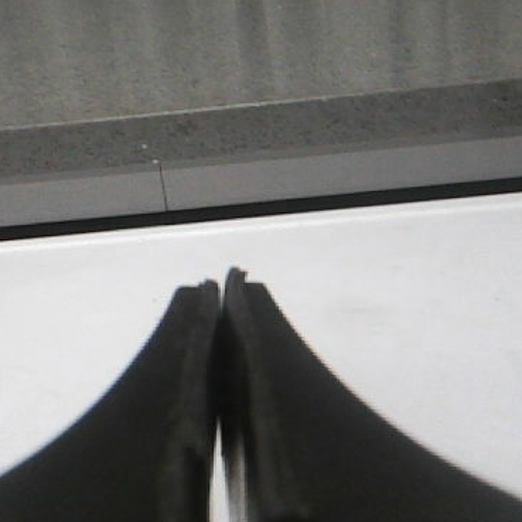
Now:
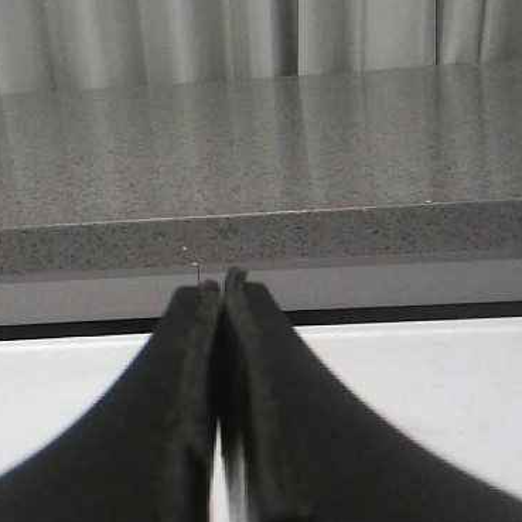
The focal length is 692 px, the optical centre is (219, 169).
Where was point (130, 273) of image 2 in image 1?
[91, 173]
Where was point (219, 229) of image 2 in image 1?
[179, 126]
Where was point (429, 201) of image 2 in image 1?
[388, 88]
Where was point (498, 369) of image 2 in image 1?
[454, 249]
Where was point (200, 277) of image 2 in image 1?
[162, 174]
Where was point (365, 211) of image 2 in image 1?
[325, 101]
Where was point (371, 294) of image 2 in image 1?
[332, 182]
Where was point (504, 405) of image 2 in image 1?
[458, 282]
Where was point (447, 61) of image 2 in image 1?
out of view
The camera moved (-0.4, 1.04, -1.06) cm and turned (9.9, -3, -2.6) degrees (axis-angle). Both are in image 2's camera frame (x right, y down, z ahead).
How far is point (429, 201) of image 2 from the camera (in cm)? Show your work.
In image 1: (388, 88)
Lens distortion: small
Corrected for the turn = (388, 88) rotated by (-9.9, 3, 2.6) degrees = (427, 216)
Shift in y = 216 − 201 = 15 px
Pixels from centre = 216 − 169 = 47 px
Depth = (focal length × move down − pixels from centre × move ahead) / shift = (692 × 1.04 − 47 × (-1.06)) / 15 = (719.68 − (-49.82)) / 15 = 769.5 / 15 = 51.3 cm
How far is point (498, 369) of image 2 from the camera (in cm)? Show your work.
In image 1: (454, 249)
Lens distortion: small
Corrected for the turn = (454, 249) rotated by (-9.9, 3, 2.6) degrees = (498, 389)
Shift in y = 389 − 369 = 20 px
Pixels from centre = 389 − 169 = 220 px
Depth = (focal length × move down − pixels from centre × move ahead) / shift = (692 × 1.04 − 220 × (-1.06)) / 20 = (719.68 − (-233.2)) / 20 = 952.88 / 20 = 47.6 cm
